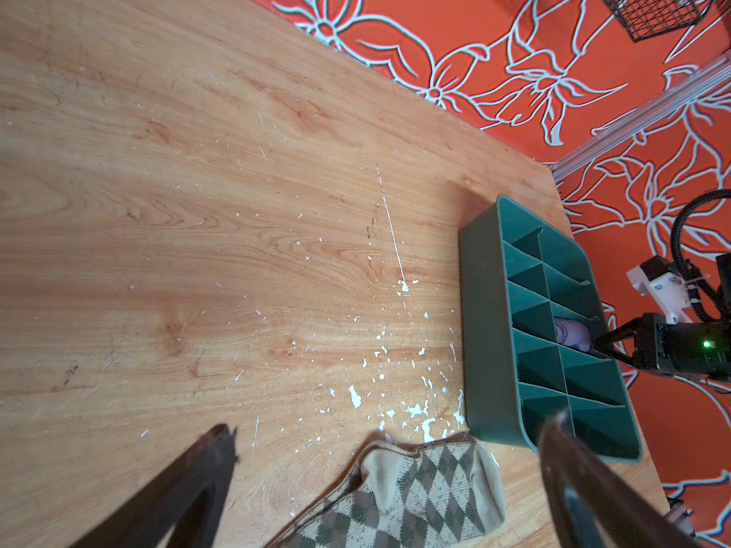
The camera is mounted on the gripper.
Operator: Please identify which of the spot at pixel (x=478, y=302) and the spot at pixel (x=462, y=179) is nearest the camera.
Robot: spot at pixel (x=478, y=302)
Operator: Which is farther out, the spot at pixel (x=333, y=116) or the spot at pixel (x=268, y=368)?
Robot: spot at pixel (x=333, y=116)
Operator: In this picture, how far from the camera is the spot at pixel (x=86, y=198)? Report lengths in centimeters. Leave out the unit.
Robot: 25.1
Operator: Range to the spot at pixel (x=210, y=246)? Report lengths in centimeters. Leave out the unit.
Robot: 28.7
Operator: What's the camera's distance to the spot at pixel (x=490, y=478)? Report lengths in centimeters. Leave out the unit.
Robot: 34.1
